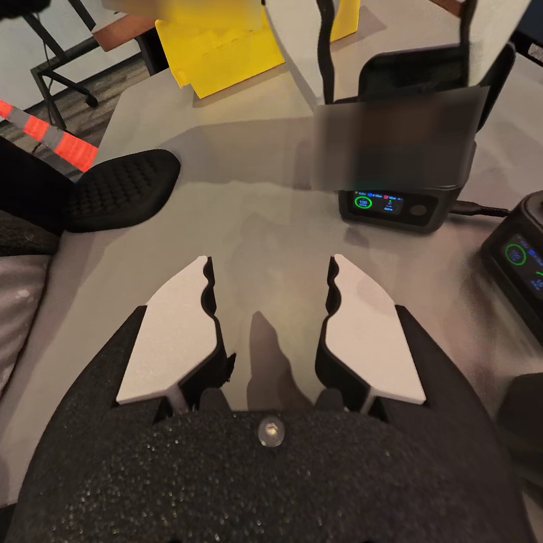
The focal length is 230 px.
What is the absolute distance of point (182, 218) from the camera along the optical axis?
26.4 centimetres

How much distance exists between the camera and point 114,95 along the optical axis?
8.377ft

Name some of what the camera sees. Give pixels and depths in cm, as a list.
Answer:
- yellow bin (223, 53): 34.2 cm
- black chair armrest (126, 188): 29.4 cm
- lit display (379, 202): 16.2 cm

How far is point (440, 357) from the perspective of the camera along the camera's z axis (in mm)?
69

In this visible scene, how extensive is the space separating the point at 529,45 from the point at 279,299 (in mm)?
363

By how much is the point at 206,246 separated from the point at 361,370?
19.9 cm

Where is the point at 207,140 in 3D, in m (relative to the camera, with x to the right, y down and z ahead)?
(-0.092, -0.188, 0.327)

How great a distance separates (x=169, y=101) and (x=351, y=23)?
32.9 cm

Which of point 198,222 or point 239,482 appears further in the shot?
point 198,222

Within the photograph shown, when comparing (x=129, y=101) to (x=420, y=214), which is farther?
(x=129, y=101)

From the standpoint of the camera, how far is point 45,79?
2.67 metres

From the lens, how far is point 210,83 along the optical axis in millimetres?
375

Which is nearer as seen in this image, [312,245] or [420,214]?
[420,214]

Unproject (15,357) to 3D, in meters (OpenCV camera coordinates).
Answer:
(-0.262, 0.088, 0.233)

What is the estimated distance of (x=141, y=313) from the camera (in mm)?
85

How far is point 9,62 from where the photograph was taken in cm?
255.7

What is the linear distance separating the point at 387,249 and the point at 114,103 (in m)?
3.39

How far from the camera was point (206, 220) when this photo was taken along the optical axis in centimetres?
25.0
